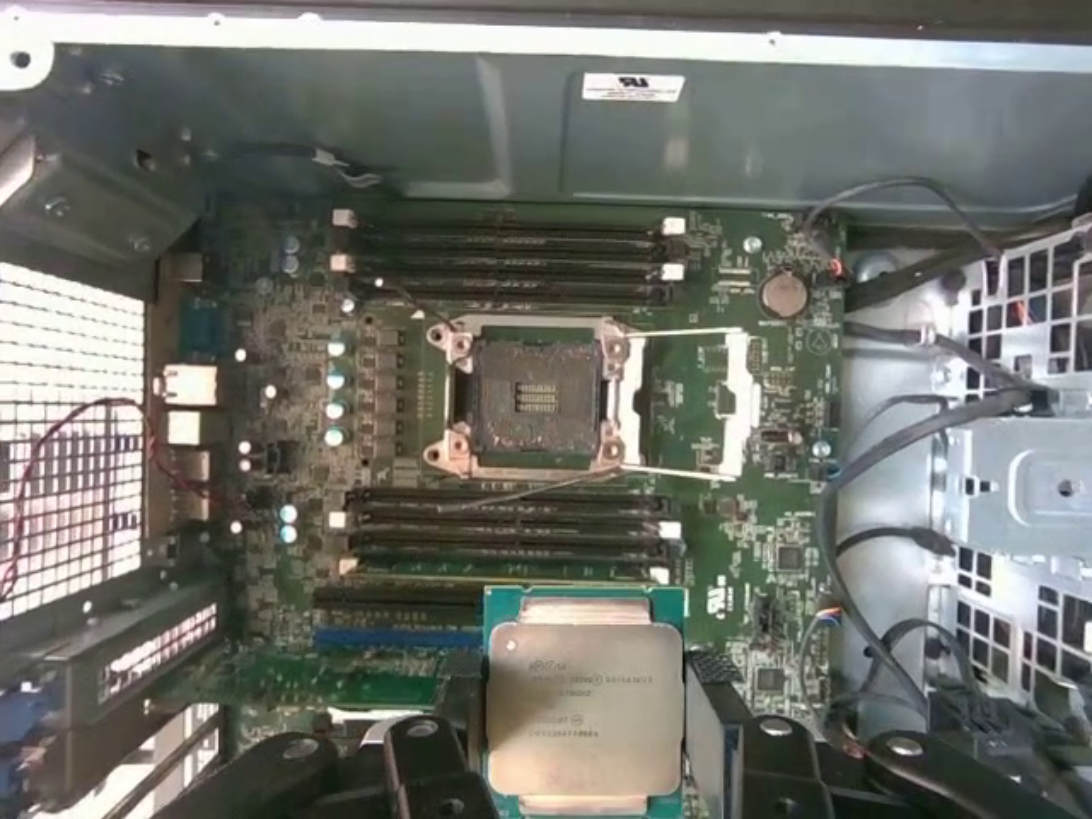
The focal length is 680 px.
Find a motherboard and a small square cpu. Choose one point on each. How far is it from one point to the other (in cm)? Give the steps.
Motherboard: at (480, 396), depth ≈ 31.5 cm
Small square cpu: at (586, 661), depth ≈ 14.5 cm
Offset across the image ≈ 7.3 cm
Depth offset = 31.5 - 14.5 = 17.0 cm
Total distance = √(offset across the image² + depth offset²) = √(7.3² + 17.0²) = 18.5 cm
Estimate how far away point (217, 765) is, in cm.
31.2
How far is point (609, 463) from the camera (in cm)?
31.3
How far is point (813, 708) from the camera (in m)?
0.319
